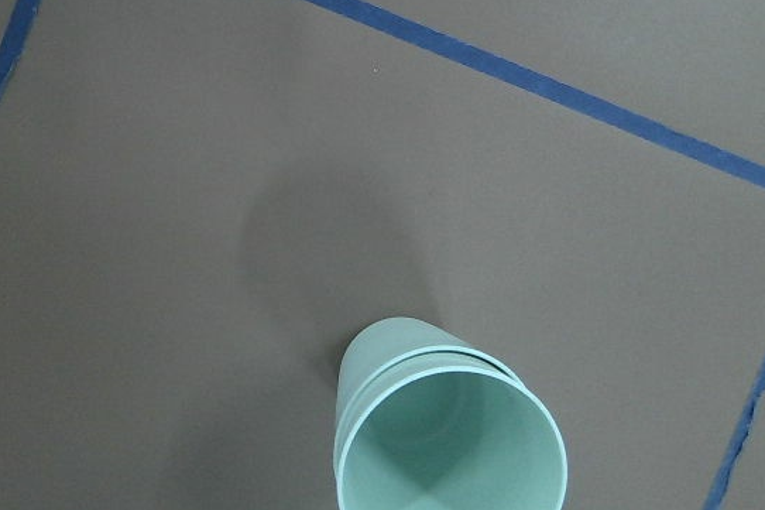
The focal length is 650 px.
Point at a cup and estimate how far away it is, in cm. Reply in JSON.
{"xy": [446, 441], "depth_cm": 29.2}
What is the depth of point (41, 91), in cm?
29.3
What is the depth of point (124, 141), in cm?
29.7
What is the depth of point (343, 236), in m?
0.309
